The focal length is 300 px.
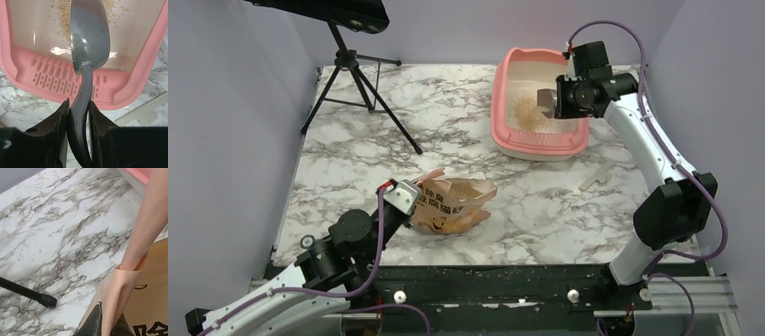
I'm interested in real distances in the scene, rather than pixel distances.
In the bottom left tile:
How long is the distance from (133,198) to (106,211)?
0.183ft

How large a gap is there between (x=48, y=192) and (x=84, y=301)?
0.305 metres

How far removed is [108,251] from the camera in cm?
49.3

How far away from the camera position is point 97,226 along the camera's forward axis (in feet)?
1.774

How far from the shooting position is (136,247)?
10.0 centimetres

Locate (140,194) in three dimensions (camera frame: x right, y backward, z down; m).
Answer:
(0.107, -0.561, -0.109)

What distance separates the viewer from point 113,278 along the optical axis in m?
0.104

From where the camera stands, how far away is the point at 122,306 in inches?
4.18

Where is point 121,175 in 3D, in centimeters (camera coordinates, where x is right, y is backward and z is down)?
(7.8, -62.0, -15.6)

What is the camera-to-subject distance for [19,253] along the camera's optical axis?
0.561 metres

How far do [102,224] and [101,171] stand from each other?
0.165m

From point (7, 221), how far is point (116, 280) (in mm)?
567

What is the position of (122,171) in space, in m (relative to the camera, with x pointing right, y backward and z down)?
(0.071, -0.552, -0.147)

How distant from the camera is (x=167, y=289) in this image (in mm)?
152

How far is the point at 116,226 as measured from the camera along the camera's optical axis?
525mm

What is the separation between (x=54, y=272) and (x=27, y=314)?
82mm

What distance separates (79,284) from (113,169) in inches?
11.65

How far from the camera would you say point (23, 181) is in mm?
729

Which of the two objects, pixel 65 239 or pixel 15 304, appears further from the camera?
pixel 65 239
